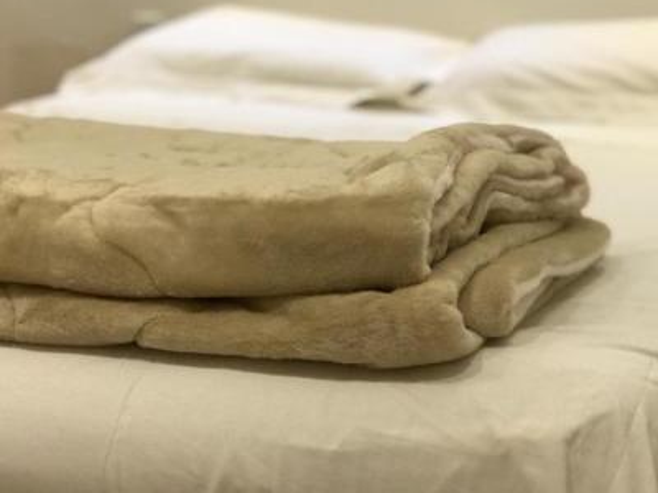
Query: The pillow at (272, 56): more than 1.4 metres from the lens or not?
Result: Yes.
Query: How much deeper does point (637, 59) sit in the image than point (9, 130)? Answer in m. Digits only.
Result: 0.56
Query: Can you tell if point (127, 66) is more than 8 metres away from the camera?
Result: No.
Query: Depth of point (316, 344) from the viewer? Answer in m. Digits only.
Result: 1.93
